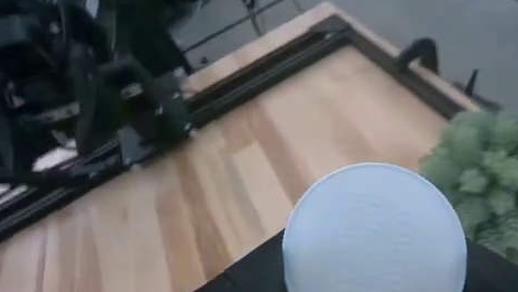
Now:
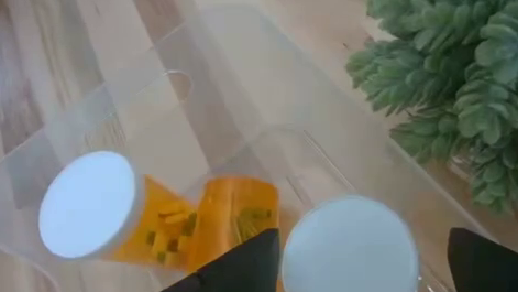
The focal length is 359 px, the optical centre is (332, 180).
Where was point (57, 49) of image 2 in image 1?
[225, 191]
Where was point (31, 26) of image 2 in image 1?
[208, 178]
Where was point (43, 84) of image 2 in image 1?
[218, 212]
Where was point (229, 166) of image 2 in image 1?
hidden
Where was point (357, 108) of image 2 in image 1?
hidden
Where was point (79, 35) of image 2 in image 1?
[238, 183]
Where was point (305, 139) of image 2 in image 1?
hidden
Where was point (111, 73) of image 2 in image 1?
[260, 206]
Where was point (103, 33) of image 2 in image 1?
[253, 182]
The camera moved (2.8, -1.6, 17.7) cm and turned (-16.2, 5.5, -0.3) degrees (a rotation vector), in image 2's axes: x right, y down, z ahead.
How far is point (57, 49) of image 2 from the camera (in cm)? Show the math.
In image 1: (225, 191)
Lens distortion: small
With the camera's turn undone = (225, 191) rotated by (16.2, -5.5, 0.3) degrees = (182, 85)
Shift in x = 182 - 57 = 125 px
Pixels from centre = 182 - 332 = -150 px
Depth = (focal length * move right - pixels from centre * move ahead) / shift = (359 * 2.8 - (-150) * 17.7) / 125 = (1005.2 - (-2655)) / 125 = 3660.2 / 125 = 29.3 cm
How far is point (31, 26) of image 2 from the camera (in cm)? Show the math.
In image 1: (208, 178)
Lens distortion: small
With the camera's turn undone = (208, 178) rotated by (16.2, -5.5, 0.3) degrees = (161, 70)
Shift in x = 161 - 31 = 130 px
Pixels from centre = 161 - 332 = -171 px
Depth = (focal length * move right - pixels from centre * move ahead) / shift = (359 * 2.8 - (-171) * 17.7) / 130 = (1005.2 - (-3026.7)) / 130 = 4031.9 / 130 = 31.0 cm
